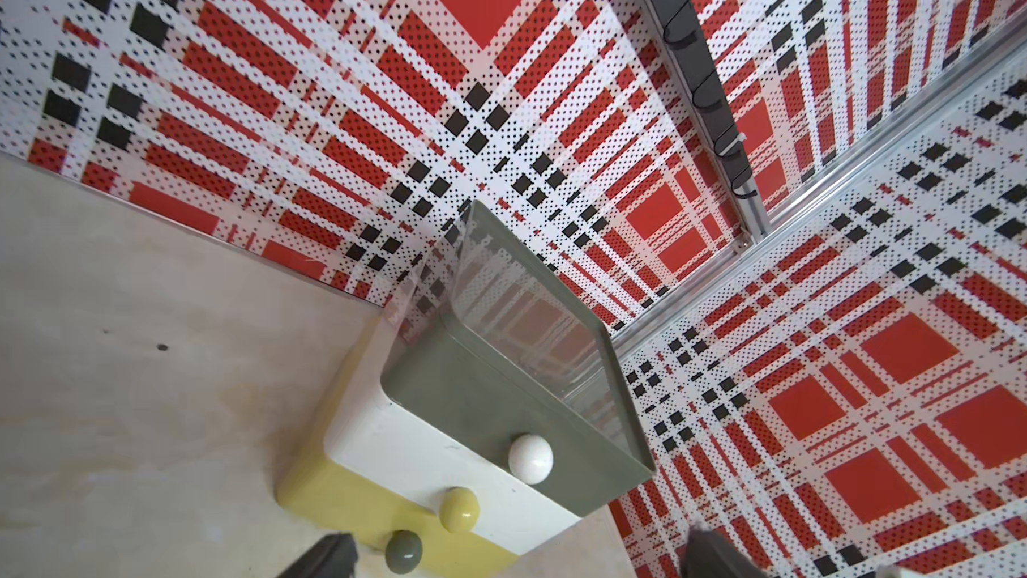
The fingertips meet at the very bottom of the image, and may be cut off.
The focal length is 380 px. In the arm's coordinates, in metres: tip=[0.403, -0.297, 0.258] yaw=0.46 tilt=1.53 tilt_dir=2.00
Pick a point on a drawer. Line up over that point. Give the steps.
Drawer: at (469, 406)
Going straight down, the gripper lands: below the picture
Gap right in the picture: about 0.017 m
Gap up in the picture: about 0.119 m
Picture right, in the arm's axes = (cos(yaw), sin(yaw)) = (cos(0.46), sin(0.46)) = (0.896, 0.444)
Picture up, in the arm's axes = (-sin(yaw), cos(yaw)) = (-0.444, 0.896)
Move = gap right * picture right + gap up * picture up = 0.017 * (0.896, 0.444) + 0.119 * (-0.444, 0.896) = (-0.038, 0.114) m
Target = tip + move = (0.403, -0.297) + (-0.038, 0.114) = (0.365, -0.183) m
Distance to move = sqrt((-0.038)^2 + 0.114^2) = 0.120 m
Already lined up (within 0.02 m)? 0.120 >= 0.02, so no
